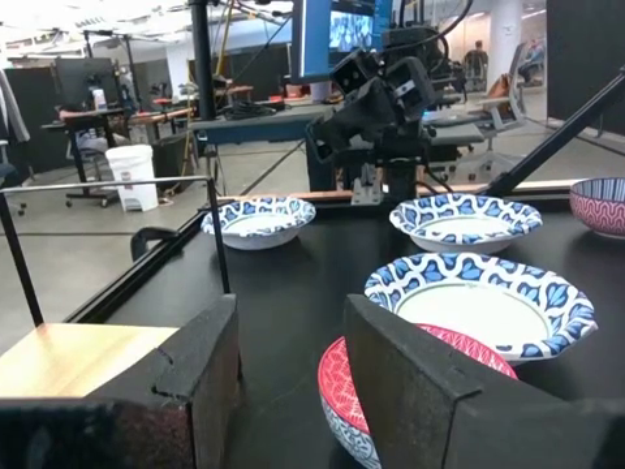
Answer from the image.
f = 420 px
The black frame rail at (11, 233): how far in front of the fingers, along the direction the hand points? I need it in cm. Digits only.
26.7
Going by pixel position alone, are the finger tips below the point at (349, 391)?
no
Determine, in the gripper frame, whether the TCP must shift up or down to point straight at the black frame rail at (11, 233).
down
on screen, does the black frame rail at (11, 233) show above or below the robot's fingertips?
above
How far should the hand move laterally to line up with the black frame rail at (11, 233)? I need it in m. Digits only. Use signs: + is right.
-0.235
